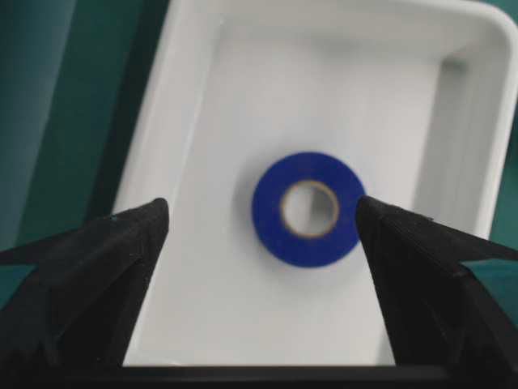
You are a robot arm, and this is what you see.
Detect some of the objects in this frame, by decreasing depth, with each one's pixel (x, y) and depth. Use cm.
white plastic tray: [418, 98]; 35.2 cm
blue tape roll: [293, 249]; 32.7 cm

